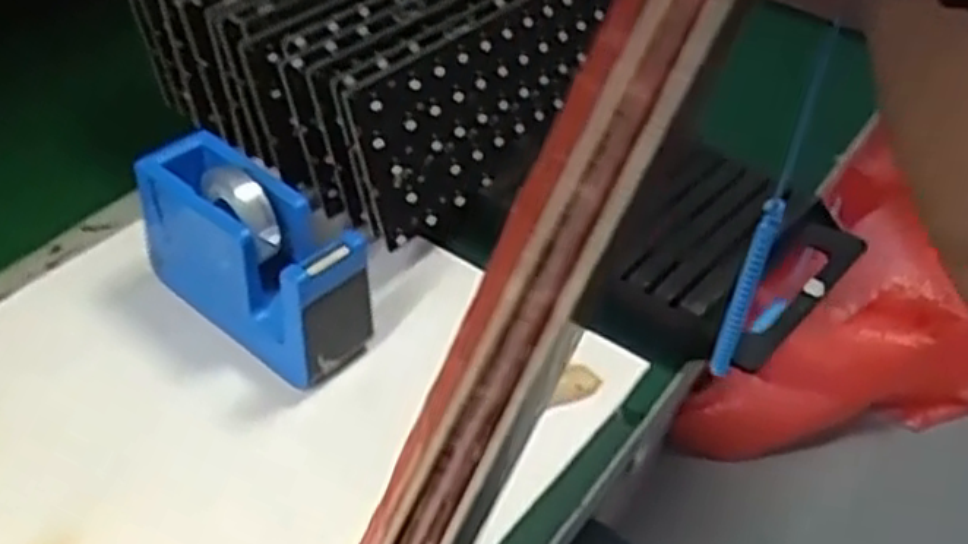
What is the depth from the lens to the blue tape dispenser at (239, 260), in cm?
50.8
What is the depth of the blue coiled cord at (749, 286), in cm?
47.2
